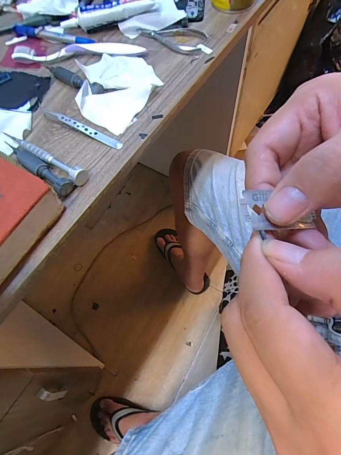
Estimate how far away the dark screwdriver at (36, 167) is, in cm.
29.5
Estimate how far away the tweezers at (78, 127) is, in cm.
32.1
